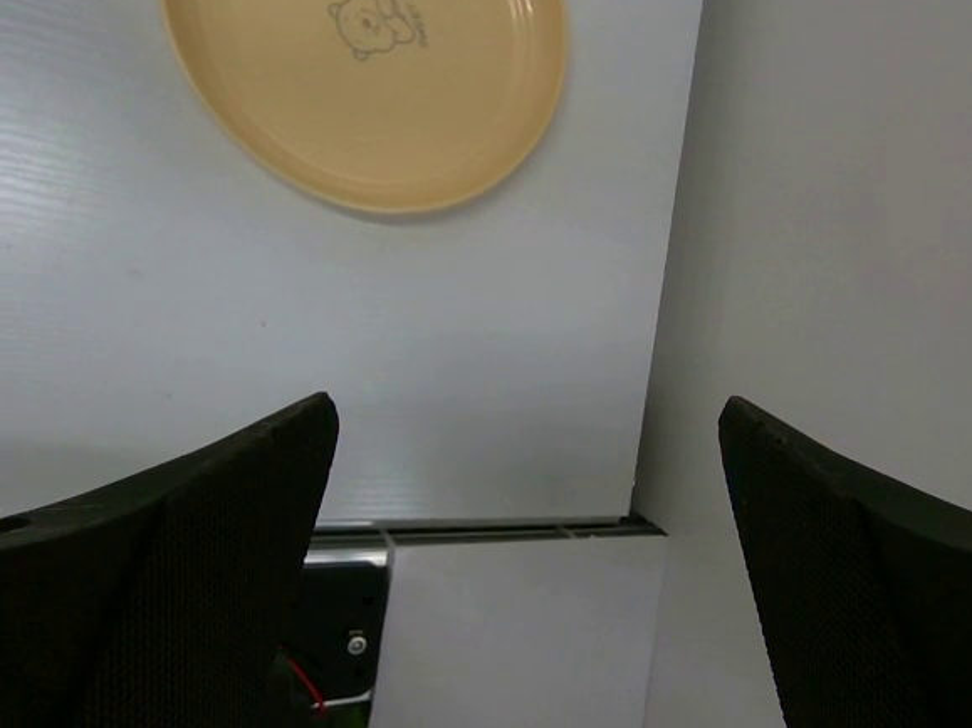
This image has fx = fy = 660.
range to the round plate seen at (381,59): 0.342m.
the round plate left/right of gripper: Left.
